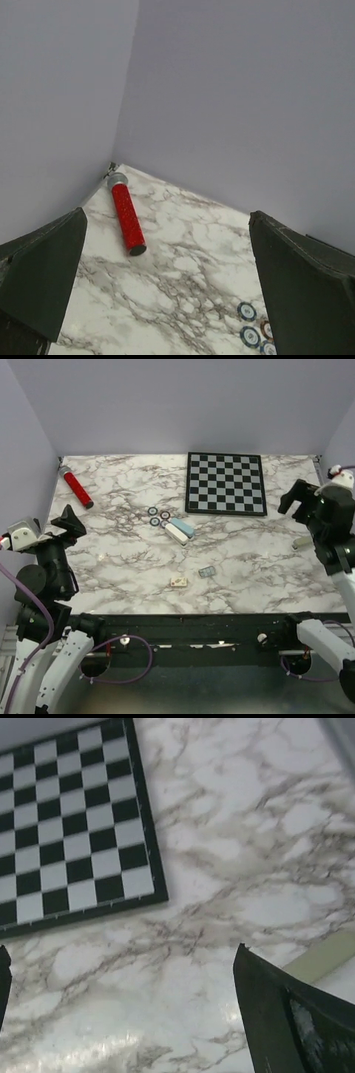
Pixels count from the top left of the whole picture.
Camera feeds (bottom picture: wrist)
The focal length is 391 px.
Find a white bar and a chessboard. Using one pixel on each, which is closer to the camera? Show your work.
White bar: pixel (323, 955), depth ≈ 37.5 cm
Chessboard: pixel (46, 830), depth ≈ 53.4 cm
Depths: 37.5 < 53.4
Closer: white bar
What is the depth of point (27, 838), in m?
0.536
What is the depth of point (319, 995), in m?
0.098
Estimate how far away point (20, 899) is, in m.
0.504
